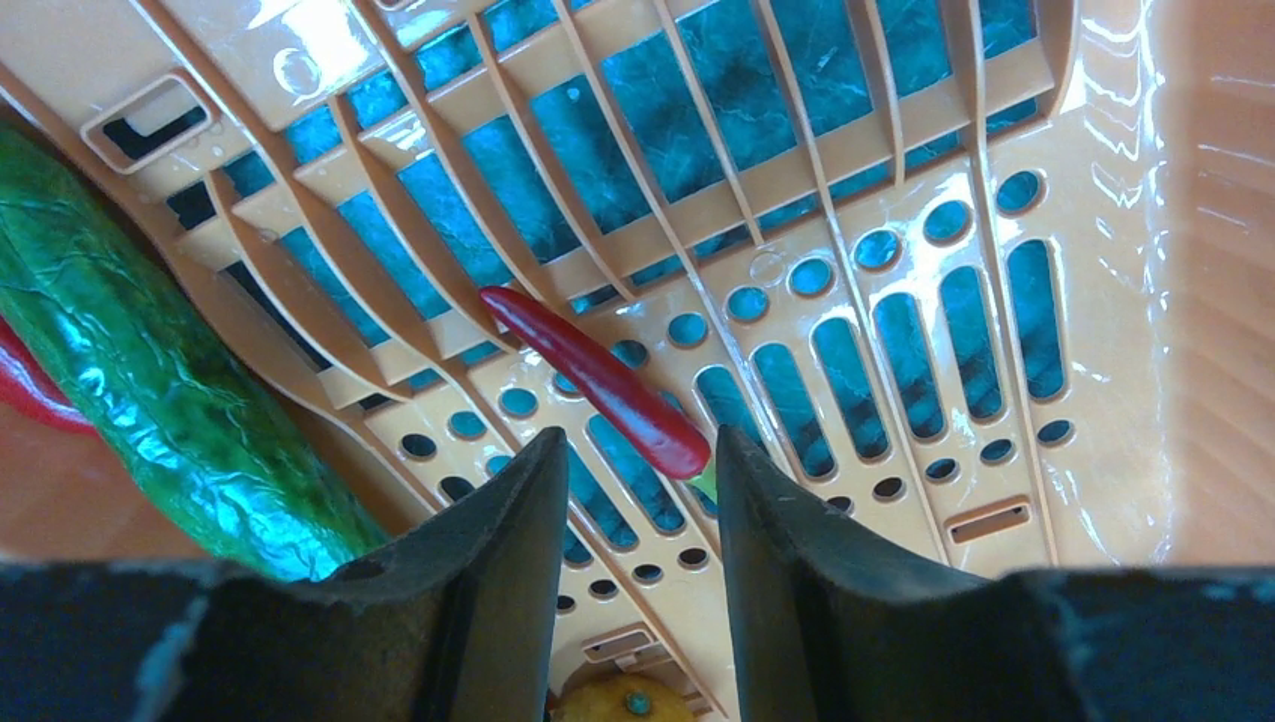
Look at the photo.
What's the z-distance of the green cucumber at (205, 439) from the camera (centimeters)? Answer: Roughly 12.9 cm from the viewpoint.
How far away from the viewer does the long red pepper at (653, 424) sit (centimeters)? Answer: Close to 15.7 cm.
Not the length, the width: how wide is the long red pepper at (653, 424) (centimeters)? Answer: About 1.1 cm across.
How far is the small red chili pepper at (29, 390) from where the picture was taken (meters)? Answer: 0.131 m.
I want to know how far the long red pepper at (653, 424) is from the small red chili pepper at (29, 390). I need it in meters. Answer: About 0.130 m, straight-line.
